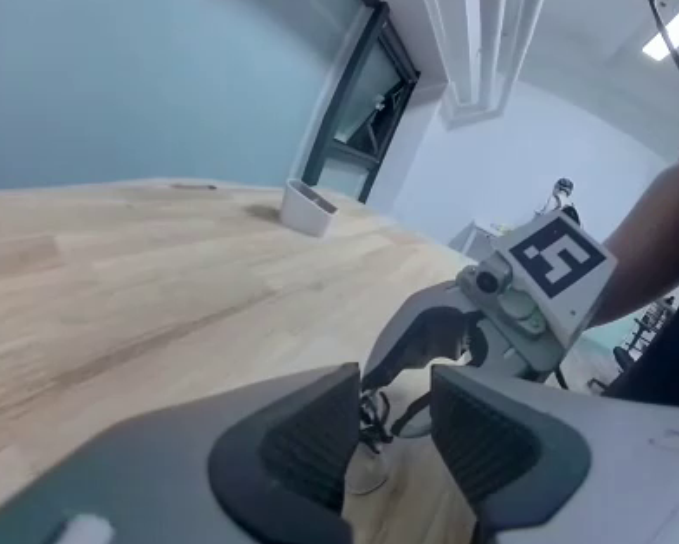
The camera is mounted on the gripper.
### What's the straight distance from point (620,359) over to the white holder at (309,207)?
2.643 m.

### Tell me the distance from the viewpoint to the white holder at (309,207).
0.570 m.

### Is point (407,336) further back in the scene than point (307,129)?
No.

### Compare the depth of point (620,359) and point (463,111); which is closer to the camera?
Point (620,359).

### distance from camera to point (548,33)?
1.749 m.

